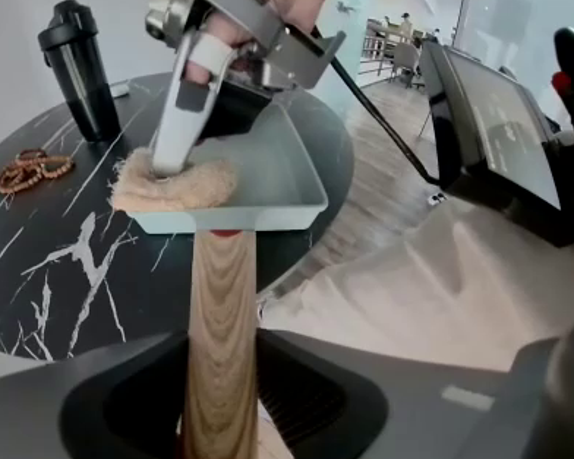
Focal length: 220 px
depth at the pale blue-grey square pan @ (221,214)	6.3 inches
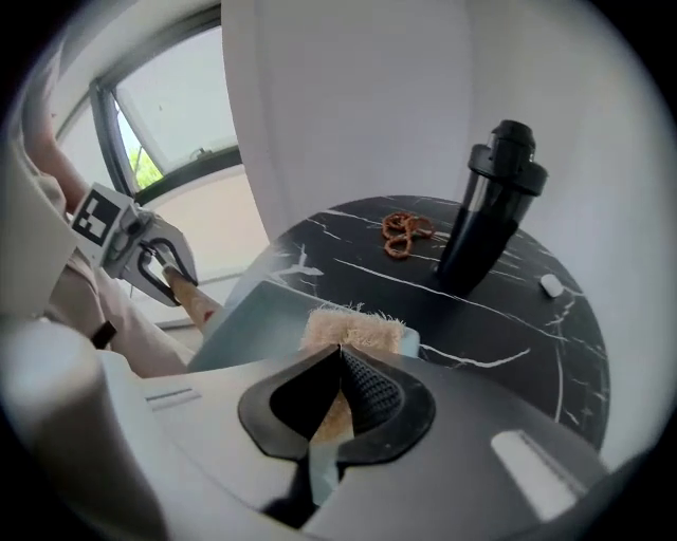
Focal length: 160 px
depth at the surface at (334,165)	22.4 inches
